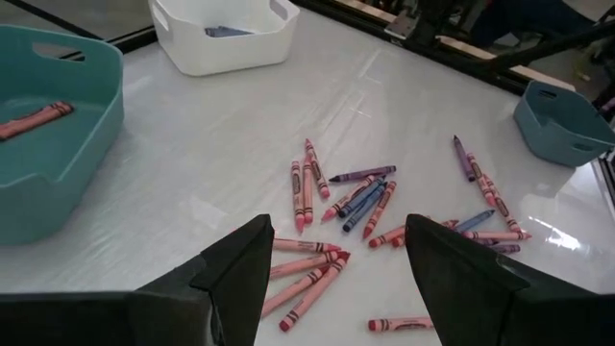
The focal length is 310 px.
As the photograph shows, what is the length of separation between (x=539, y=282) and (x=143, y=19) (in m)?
0.63

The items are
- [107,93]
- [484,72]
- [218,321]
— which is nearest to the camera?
[218,321]

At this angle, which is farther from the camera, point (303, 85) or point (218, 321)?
point (303, 85)

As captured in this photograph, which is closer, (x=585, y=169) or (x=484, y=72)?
(x=585, y=169)

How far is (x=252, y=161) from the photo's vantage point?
14.38 inches

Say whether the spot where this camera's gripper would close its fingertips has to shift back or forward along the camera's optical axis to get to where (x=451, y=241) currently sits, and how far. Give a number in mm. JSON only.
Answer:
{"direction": "back", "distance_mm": 29}

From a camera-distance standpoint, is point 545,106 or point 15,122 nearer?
point 15,122

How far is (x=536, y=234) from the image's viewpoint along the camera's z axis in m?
0.39

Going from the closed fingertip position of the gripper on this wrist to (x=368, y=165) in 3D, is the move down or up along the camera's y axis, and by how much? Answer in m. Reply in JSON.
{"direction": "up", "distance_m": 0.033}

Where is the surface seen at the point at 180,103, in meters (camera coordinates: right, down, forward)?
(-0.171, -0.096, 0.407)

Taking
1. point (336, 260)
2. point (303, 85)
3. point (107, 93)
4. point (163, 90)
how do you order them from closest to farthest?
point (336, 260) < point (107, 93) < point (163, 90) < point (303, 85)

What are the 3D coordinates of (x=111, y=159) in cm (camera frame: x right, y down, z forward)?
(-20.7, -1.8, 32.2)

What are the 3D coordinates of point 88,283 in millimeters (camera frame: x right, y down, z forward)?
(-172, 83, 239)

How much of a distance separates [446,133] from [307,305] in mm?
378

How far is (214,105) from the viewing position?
1.379ft

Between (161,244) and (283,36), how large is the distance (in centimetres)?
36.9

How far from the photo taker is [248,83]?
0.47m

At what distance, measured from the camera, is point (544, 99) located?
0.60 m

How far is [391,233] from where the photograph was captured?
32.9 cm

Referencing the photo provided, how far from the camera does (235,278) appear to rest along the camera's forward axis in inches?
2.77

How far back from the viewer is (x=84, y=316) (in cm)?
3.6

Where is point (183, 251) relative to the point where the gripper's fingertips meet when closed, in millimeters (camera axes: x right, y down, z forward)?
(-122, 47, 164)

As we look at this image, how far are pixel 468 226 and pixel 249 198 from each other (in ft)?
0.83

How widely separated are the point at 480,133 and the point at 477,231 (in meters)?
0.23

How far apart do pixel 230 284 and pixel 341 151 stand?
35.8cm

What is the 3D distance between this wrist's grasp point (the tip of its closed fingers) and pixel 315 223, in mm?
218

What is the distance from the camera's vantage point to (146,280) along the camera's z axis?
0.25 meters
